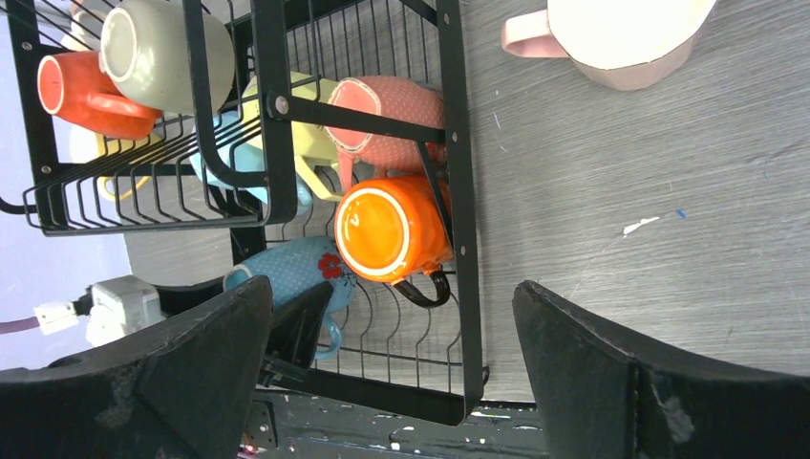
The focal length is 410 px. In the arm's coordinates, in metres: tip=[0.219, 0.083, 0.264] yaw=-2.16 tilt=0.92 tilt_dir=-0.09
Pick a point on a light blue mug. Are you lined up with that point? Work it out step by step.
Light blue mug: at (299, 263)
Spot straight below the gripper: (549, 231)
Gap right in the picture ≈ -0.191 m
Gap up in the picture ≈ -0.030 m
Picture right, in the arm's axes = (cos(yaw), sin(yaw)) = (cos(-2.16), sin(-2.16)) = (-0.556, -0.831)
Picture up, in the arm's axes = (-sin(yaw), cos(yaw)) = (0.831, -0.556)
Move = gap right × picture right + gap up × picture up = -0.191 × (-0.556, -0.831) + (-0.030) × (0.831, -0.556) = (0.081, 0.175) m
New position = tip + move = (0.219, 0.083) + (0.081, 0.175) = (0.300, 0.258) m
Length of the move = √(0.081² + 0.175²) = 0.193 m
Lined up (within 0.02 m)? 0.193 ≥ 0.02, so no
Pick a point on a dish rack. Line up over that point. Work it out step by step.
Dish rack: at (400, 372)
Spot straight below the gripper: (549, 231)
Gap right in the picture ≈ -0.143 m
Gap up in the picture ≈ -0.157 m
Picture right, in the arm's axes = (cos(yaw), sin(yaw)) = (cos(-2.16), sin(-2.16)) = (-0.556, -0.831)
Picture up, in the arm's axes = (-sin(yaw), cos(yaw)) = (0.831, -0.556)
Move = gap right × picture right + gap up × picture up = -0.143 × (-0.556, -0.831) + (-0.157) × (0.831, -0.556) = (-0.051, 0.206) m
New position = tip + move = (0.219, 0.083) + (-0.051, 0.206) = (0.168, 0.289) m
Length of the move = √((-0.051)² + 0.206²) = 0.212 m
Lined up already (within 0.02 m)? 0.212 ≥ 0.02, so no
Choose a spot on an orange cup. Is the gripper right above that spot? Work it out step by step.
Orange cup: at (389, 229)
Spot straight below the gripper: (549, 231)
Gap right in the picture ≈ -0.096 m
Gap up in the picture ≈ 0.005 m
Picture right, in the arm's axes = (cos(yaw), sin(yaw)) = (cos(-2.16), sin(-2.16)) = (-0.556, -0.831)
Picture up, in the arm's axes = (-sin(yaw), cos(yaw)) = (0.831, -0.556)
Move = gap right × picture right + gap up × picture up = -0.096 × (-0.556, -0.831) + 0.005 × (0.831, -0.556) = (0.058, 0.077) m
New position = tip + move = (0.219, 0.083) + (0.058, 0.077) = (0.277, 0.160) m
Length of the move = √(0.058² + 0.077²) = 0.096 m
Lined up (within 0.02 m)? 0.096 ≥ 0.02, so no
